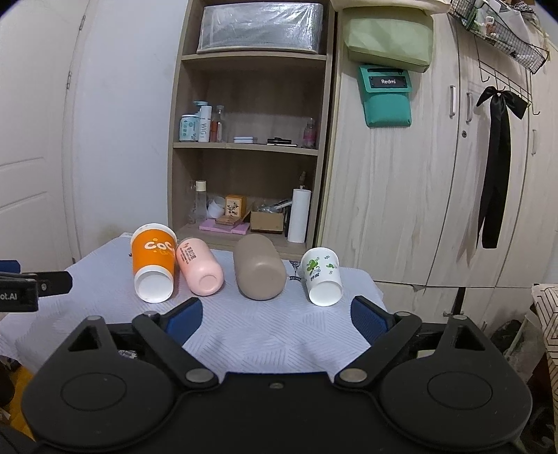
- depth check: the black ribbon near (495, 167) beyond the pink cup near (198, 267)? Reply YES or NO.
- YES
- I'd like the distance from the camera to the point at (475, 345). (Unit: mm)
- approx. 62mm
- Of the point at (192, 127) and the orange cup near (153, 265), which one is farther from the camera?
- the point at (192, 127)
